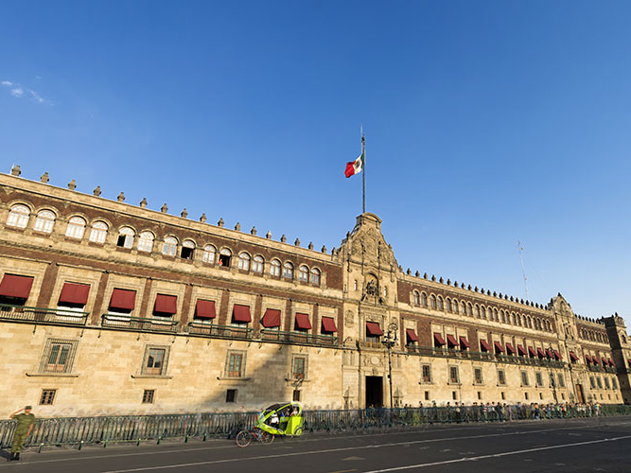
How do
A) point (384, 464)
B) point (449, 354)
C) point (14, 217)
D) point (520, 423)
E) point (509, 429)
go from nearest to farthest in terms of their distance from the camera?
1. point (384, 464)
2. point (14, 217)
3. point (509, 429)
4. point (520, 423)
5. point (449, 354)

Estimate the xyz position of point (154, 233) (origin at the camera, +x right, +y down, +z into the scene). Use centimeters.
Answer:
(-1264, -23, 2794)

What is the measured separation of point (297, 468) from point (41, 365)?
1843 cm

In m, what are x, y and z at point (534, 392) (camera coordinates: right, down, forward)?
(29.27, 20.92, 49.14)

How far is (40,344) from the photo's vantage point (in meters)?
22.0

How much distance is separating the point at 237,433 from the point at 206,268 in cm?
1354

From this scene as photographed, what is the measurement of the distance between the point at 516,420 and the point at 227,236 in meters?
34.6

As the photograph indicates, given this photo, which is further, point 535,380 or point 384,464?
point 535,380

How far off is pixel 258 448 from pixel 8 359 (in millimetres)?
16166

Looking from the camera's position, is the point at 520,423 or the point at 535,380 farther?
the point at 535,380

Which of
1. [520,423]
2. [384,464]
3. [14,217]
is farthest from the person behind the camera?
[520,423]

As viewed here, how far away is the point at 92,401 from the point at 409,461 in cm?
1964

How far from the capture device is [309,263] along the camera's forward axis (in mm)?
35058

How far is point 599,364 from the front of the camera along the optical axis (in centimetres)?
6210

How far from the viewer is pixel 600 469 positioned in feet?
46.8

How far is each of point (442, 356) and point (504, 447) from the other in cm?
2268

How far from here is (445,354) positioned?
4145cm

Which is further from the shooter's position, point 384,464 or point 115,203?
point 115,203

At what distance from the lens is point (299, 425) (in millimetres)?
20893

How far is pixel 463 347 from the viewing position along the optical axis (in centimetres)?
4382

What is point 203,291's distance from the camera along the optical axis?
2857cm

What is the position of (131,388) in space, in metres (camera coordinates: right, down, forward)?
(-12.46, 10.27, 23.94)

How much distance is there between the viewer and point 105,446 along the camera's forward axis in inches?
667
